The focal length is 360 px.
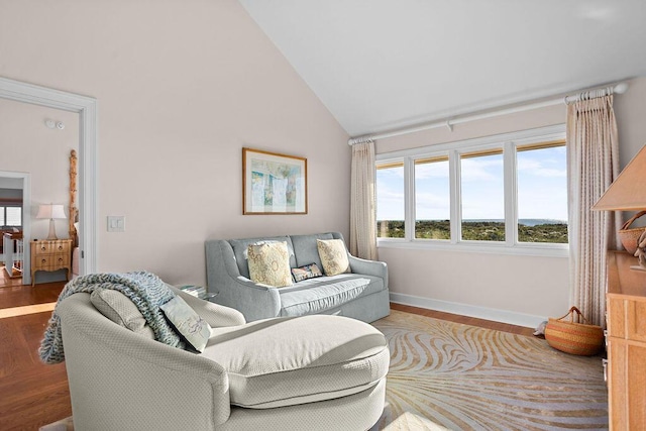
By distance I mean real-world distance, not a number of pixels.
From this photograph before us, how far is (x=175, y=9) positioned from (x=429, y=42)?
7.48 ft

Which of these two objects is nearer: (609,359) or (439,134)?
(609,359)

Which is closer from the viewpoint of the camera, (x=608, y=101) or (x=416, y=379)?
(x=416, y=379)

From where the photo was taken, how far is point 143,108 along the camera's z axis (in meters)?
2.92

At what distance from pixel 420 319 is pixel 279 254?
1636mm

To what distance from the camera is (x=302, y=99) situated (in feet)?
14.2

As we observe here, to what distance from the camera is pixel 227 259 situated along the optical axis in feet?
10.4

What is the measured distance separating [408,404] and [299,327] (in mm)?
805

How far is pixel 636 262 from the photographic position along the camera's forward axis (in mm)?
2172

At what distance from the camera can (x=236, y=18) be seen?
11.9 ft

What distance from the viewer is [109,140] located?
2.72 m

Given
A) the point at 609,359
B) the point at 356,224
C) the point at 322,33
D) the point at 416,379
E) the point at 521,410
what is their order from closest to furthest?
the point at 609,359
the point at 521,410
the point at 416,379
the point at 322,33
the point at 356,224

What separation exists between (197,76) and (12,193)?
9.61 meters

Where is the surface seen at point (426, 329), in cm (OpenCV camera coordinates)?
(98, 108, 342)

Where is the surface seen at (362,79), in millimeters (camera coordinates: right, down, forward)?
(443, -1514, 3994)

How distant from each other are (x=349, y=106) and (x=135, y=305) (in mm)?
3569

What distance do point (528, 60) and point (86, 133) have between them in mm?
3637

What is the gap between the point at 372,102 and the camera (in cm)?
424

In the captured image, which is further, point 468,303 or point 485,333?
point 468,303

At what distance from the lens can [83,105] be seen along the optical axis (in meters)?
2.59

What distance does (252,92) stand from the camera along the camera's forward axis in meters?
3.78

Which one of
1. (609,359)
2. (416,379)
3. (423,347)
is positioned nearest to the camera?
(609,359)

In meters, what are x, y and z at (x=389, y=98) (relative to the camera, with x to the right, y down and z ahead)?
(0.76, -1.34, 4.11)
